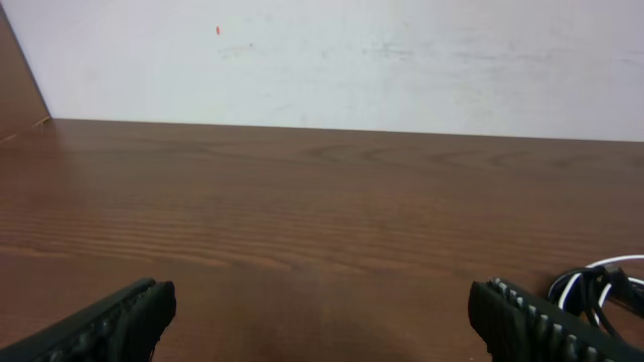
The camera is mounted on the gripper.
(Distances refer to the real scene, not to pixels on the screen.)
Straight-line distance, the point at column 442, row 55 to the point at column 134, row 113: 57.7 cm.
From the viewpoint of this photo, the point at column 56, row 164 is 48.9 cm away.
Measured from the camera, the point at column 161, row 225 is 37.6 cm away.
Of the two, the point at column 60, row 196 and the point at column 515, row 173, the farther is the point at column 515, row 173.
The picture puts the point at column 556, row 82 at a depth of 56.2 cm.
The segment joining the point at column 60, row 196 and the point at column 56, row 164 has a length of 10.4 cm.
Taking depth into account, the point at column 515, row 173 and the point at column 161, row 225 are 50.1 cm apart.
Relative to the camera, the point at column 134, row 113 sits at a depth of 62.8 cm.
